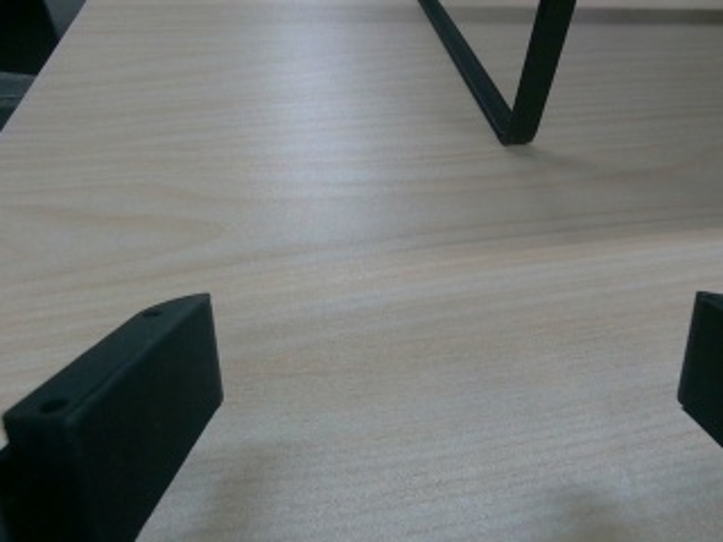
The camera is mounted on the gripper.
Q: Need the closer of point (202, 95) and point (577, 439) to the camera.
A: point (577, 439)
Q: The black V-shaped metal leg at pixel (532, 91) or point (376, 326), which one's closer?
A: point (376, 326)
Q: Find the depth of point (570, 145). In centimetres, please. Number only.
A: 27.0
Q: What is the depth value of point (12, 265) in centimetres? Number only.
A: 20.1
